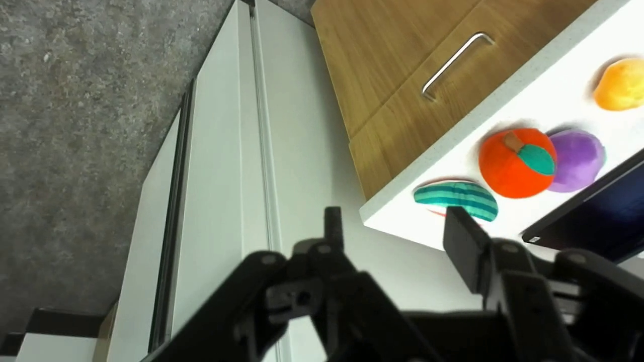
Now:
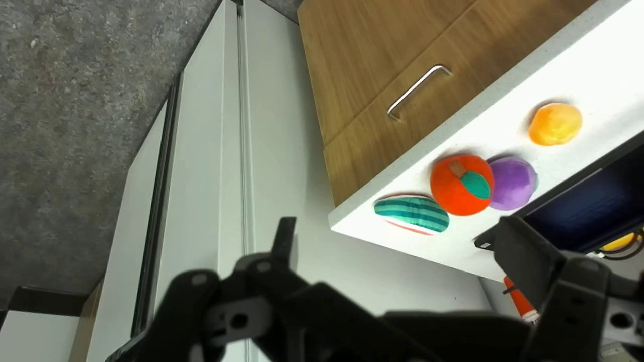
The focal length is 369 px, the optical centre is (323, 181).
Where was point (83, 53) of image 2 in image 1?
[95, 65]
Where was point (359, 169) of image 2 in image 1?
[391, 157]
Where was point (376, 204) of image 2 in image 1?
[416, 192]
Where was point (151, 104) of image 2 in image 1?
[164, 115]
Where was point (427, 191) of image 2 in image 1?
[474, 174]
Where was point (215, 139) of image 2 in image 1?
[233, 135]
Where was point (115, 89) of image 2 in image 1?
[128, 101]
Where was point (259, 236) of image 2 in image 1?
[285, 235]
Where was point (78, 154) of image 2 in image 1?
[93, 169]
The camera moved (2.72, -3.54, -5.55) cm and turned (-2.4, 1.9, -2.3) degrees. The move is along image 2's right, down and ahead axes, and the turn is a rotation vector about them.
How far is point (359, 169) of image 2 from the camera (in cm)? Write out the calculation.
Match in image 1: (391, 157)
Lens distortion: small
Corrected for the turn = (391, 157) rotated by (2.4, -1.9, 2.3) degrees = (380, 144)
Parallax in y = 144 − 169 = -25 px
Pixels from centre = 144 − 181 = -37 px
Depth = (focal length × move down − pixels from centre × move ahead) ÷ parallax = (369 × (-3.54) − (-37) × (-5.55)) ÷ (-25) = (-1306.26 − 205.35) ÷ (-25) = -1511.61 ÷ (-25) = 60.5 cm
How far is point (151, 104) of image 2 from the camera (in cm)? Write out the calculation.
Match in image 1: (164, 115)
Lens distortion: small
Corrected for the turn = (164, 115) rotated by (2.4, -1.9, 2.3) degrees = (151, 91)
Parallax in y = 91 − 104 = -13 px
Pixels from centre = 91 − 181 = -90 px
Depth = (focal length × move down − pixels from centre × move ahead) ÷ parallax = (369 × (-3.54) − (-90) × (-5.55)) ÷ (-13) = (-1306.26 − 499.5) ÷ (-13) = -1805.76 ÷ (-13) = 138.9 cm
